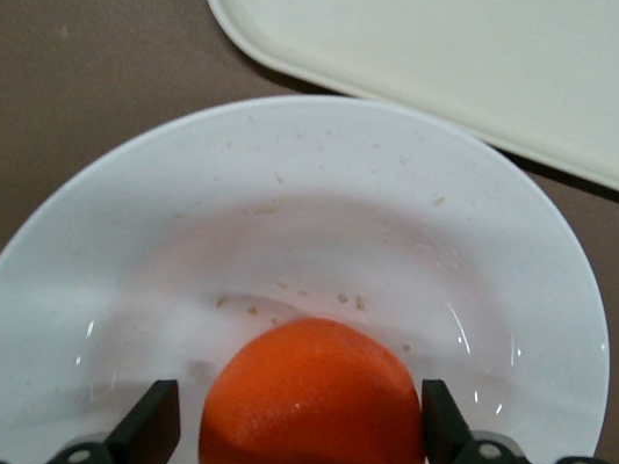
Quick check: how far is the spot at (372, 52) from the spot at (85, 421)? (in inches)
6.7
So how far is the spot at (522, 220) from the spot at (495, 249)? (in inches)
0.6
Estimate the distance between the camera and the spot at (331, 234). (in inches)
6.7
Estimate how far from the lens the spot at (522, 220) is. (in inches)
5.8
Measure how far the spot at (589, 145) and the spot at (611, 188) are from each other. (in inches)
0.9
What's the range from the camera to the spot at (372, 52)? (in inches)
6.2
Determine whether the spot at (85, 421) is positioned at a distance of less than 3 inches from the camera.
no
